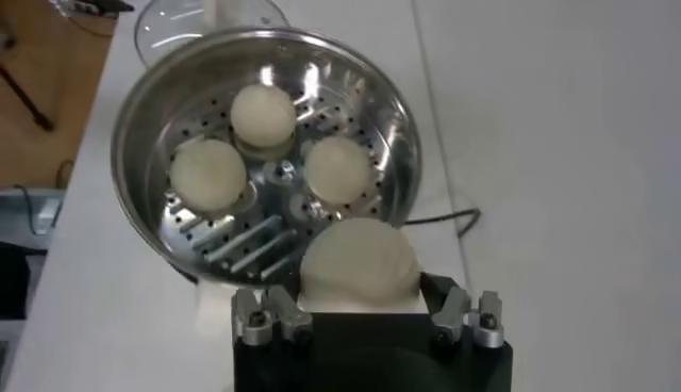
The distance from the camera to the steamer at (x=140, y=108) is 14 inches.
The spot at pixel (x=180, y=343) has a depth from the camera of 18 inches.
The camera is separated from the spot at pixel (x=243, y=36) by 16 inches.
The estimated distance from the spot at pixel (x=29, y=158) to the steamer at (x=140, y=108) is 53 inches.
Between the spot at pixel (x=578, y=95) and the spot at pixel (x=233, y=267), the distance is 15 inches.
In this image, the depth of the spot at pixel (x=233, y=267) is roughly 14 inches.
